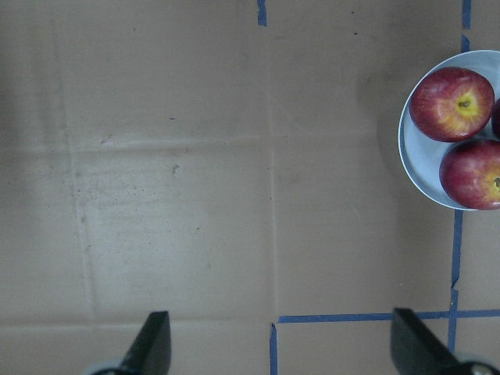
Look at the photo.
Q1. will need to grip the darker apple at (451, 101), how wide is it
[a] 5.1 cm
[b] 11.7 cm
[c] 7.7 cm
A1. c

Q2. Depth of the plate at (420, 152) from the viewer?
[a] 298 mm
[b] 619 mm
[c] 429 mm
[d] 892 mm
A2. c

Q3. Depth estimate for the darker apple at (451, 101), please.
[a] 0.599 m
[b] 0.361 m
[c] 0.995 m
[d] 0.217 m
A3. b

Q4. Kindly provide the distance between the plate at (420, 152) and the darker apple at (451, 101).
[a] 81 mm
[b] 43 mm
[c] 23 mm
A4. a

